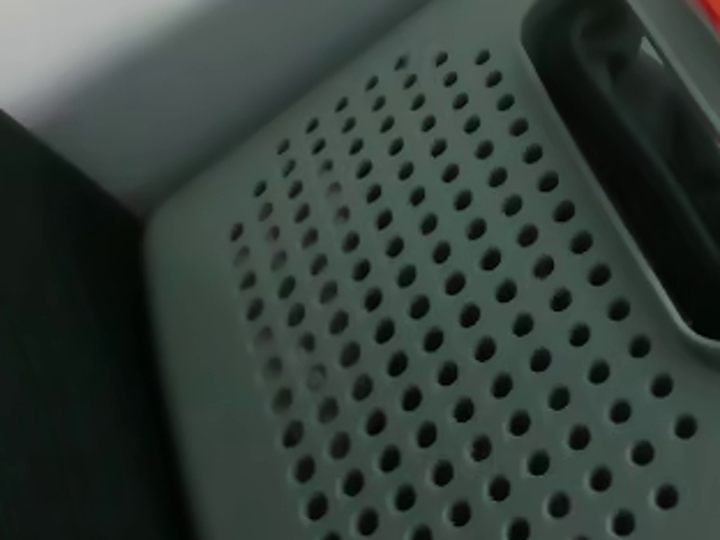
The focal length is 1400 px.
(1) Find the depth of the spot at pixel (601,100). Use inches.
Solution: It's roughly 11.9 in from the lens.
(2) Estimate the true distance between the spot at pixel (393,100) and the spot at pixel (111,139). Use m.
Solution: Approximately 0.096 m.
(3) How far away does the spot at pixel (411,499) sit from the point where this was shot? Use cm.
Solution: It's 30.5 cm away.
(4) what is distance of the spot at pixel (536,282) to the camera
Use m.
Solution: About 0.307 m.
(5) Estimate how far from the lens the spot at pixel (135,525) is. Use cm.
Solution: Close to 32.0 cm.
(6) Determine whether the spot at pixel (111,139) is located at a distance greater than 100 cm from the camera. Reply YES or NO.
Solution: NO
